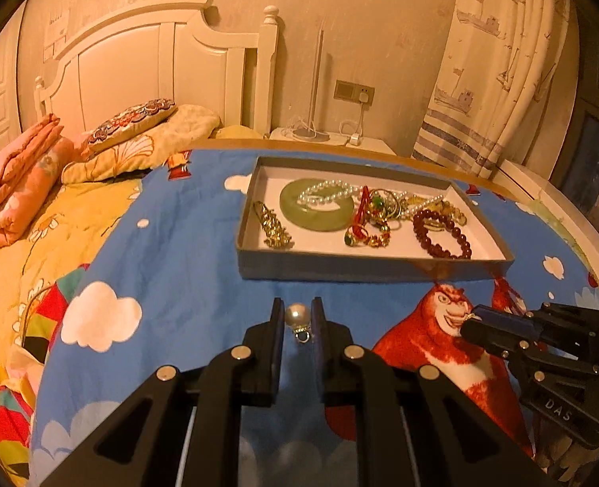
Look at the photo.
Depth estimate for pixel (205, 168), please. I need it in cm.
Answer: Roughly 31.0 cm.
Which lies at a shorter distance from the camera: pixel (249, 87) or pixel (178, 382)?
Answer: Pixel (178, 382).
what depth is pixel (287, 151) at
I need it in cm.
Answer: Roughly 36.6 cm.
Along the viewing direction, how far away is pixel (301, 43)? I need it in cm.
Answer: Roughly 76.5 cm.
Along the viewing direction, how far away is pixel (356, 356)? I need it in cm.
Answer: Roughly 7.6 cm.
Tell me how far into the scene pixel (147, 82) sits, measured from the camera. I need it in cm.
Answer: Roughly 77.5 cm.
